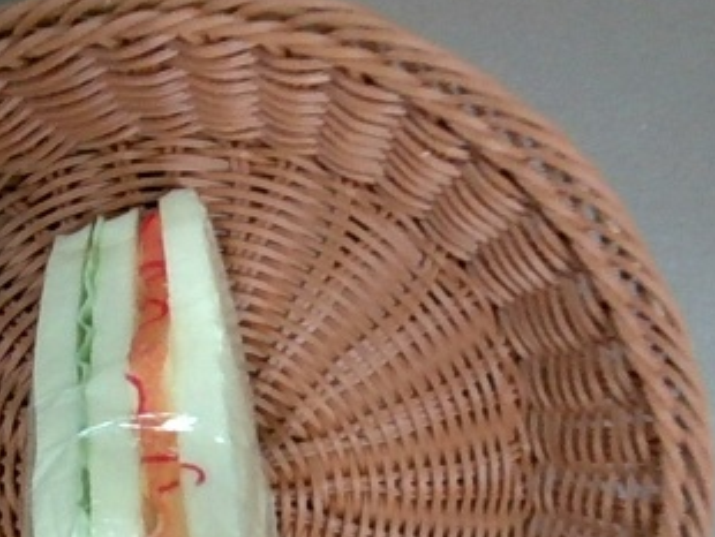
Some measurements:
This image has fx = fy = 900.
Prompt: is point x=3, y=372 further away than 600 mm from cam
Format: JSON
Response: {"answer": false}

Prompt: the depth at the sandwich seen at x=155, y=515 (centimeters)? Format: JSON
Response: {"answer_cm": 18.9}

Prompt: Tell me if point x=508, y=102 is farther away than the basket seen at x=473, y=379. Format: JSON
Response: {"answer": false}

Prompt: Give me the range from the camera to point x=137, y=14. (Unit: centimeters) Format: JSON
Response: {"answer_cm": 21.9}

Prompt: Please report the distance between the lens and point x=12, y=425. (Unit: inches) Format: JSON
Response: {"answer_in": 10.6}

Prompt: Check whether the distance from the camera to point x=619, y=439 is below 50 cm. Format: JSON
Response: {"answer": true}

